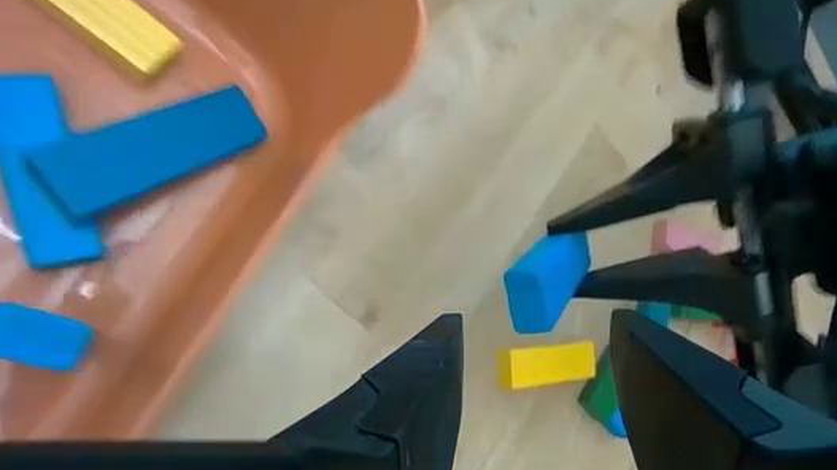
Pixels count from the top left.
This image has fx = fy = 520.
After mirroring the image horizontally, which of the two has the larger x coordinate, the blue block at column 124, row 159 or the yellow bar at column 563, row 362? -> The blue block.
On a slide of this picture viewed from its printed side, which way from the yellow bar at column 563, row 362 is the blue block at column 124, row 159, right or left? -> Left.
